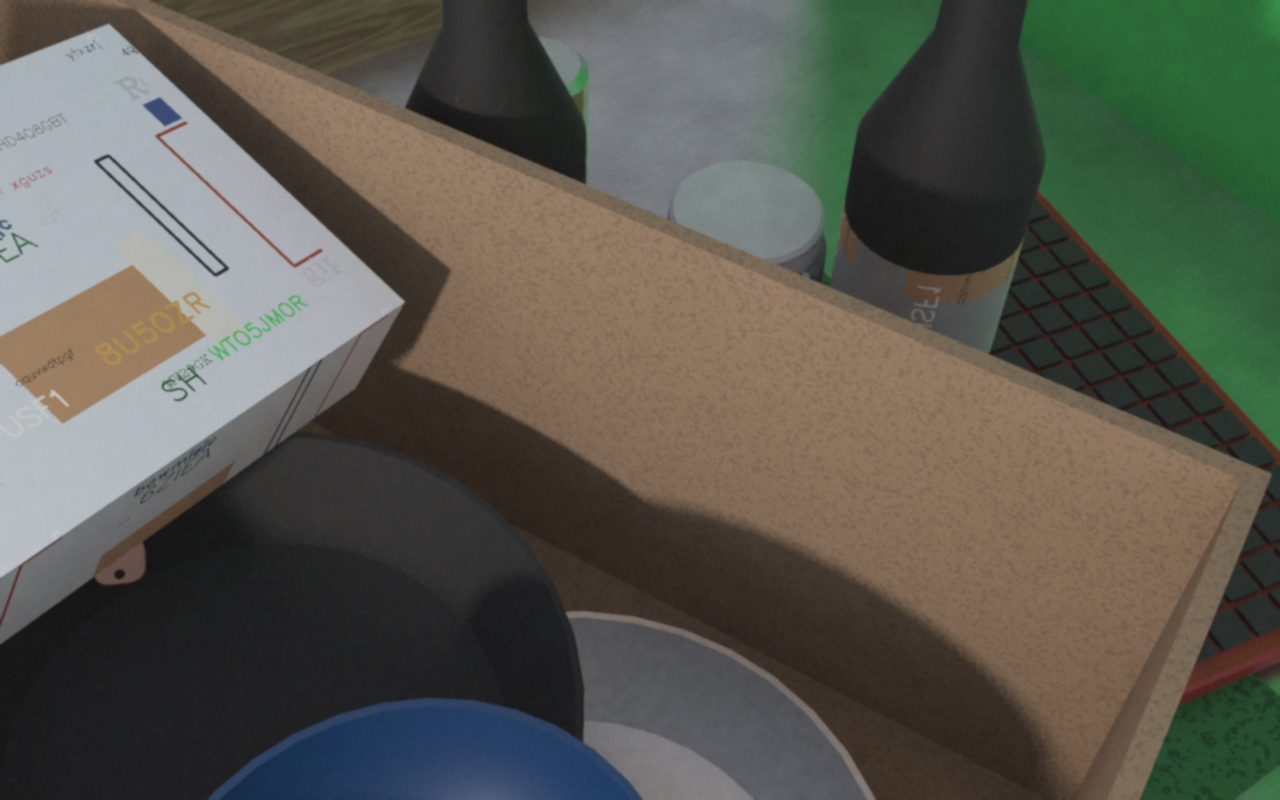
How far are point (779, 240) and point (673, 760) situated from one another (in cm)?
22.3

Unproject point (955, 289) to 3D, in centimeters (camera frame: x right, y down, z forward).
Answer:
(12.9, -4.5, 62.1)

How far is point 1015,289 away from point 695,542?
0.268 meters

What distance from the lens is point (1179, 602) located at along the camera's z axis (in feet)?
1.618

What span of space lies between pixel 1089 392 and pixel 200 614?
0.435 m

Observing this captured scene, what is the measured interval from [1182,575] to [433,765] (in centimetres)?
25.1

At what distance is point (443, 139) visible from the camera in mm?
552

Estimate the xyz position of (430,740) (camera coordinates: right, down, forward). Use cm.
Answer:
(-6.7, 10.8, 48.5)

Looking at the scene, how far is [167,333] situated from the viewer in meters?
0.513

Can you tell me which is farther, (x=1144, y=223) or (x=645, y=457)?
(x=1144, y=223)

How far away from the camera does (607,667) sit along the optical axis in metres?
0.628

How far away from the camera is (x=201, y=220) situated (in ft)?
1.800

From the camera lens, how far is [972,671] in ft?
1.947

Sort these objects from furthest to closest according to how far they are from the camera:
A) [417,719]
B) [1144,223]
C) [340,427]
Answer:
1. [1144,223]
2. [340,427]
3. [417,719]

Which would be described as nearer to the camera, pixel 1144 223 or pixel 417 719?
pixel 417 719

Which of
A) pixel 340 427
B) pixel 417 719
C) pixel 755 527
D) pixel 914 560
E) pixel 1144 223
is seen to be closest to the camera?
pixel 417 719

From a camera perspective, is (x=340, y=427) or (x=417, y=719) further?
(x=340, y=427)

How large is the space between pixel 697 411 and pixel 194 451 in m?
0.186

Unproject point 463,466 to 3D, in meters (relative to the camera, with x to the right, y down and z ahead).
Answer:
(-0.081, 0.030, 0.696)

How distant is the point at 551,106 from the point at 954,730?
301 mm

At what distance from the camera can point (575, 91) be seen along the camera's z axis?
0.721 m

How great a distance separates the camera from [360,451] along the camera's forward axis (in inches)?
23.64

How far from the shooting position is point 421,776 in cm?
48.9
